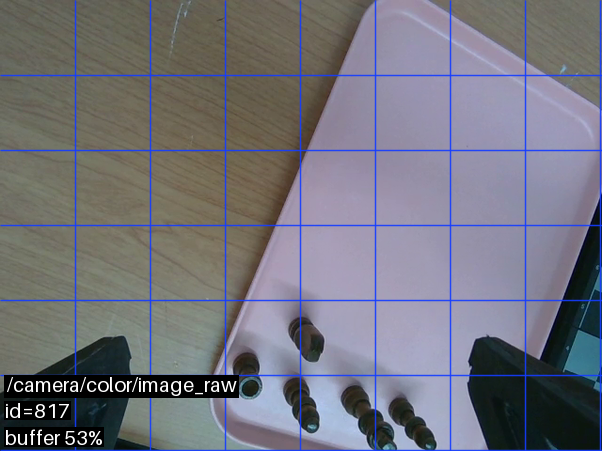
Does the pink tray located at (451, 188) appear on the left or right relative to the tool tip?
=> right
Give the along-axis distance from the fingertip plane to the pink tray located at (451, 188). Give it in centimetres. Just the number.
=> 17.7
